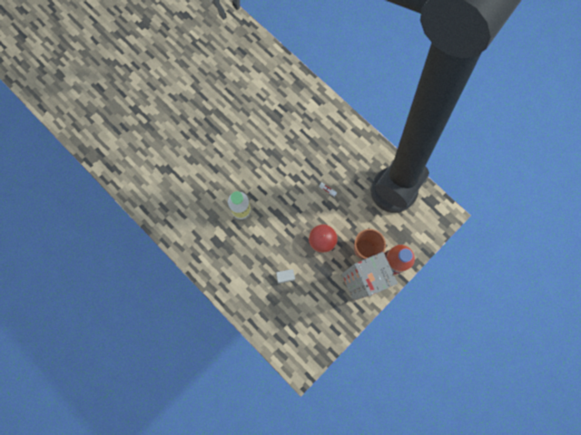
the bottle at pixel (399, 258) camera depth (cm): 107.0
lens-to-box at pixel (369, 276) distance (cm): 98.0
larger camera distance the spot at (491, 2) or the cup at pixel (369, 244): cup at pixel (369, 244)
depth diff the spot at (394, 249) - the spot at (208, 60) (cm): -22.4
